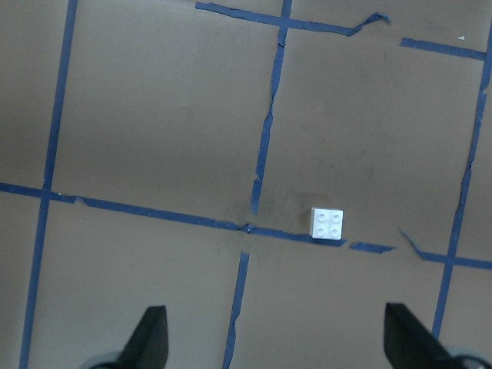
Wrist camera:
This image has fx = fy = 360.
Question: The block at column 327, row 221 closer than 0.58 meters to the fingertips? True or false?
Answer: True

